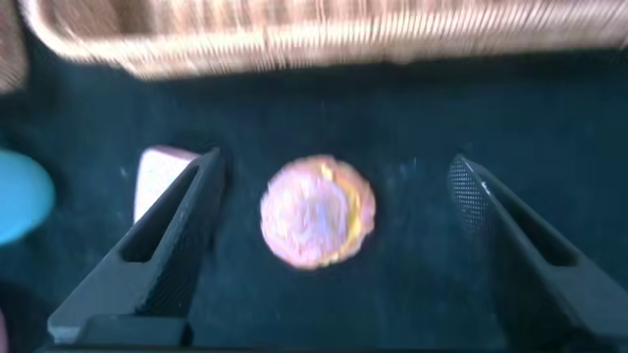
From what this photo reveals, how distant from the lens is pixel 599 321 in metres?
0.07

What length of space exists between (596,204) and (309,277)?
21.1 cm

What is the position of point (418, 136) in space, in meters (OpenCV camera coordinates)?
(0.075, -0.030, 0.224)

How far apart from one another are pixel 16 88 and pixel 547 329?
36.1cm

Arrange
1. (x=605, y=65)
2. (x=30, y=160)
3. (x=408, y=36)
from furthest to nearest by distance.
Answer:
(x=30, y=160), (x=605, y=65), (x=408, y=36)

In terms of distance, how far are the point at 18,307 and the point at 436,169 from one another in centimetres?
38.1

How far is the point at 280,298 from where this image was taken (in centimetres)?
25.5

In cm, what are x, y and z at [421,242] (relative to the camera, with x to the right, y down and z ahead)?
(8.1, 4.6, 23.5)

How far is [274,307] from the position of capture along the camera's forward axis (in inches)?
10.11

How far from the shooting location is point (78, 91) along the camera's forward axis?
248 millimetres

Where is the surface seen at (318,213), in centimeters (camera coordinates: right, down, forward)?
(0.4, 2.0, 18.6)

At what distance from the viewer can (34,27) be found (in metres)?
0.17

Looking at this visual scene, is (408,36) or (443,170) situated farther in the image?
(443,170)

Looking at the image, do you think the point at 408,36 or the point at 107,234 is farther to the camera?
the point at 107,234

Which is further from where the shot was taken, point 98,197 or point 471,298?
point 98,197

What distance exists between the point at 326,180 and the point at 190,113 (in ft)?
0.39

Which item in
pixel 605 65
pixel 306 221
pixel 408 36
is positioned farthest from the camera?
pixel 605 65

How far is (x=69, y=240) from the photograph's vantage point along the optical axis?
0.27 m

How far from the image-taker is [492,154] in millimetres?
222

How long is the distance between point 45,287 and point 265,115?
25.3 cm

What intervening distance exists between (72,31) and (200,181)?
0.517 feet

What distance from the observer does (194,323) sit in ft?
0.88

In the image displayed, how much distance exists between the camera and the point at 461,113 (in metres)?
0.22
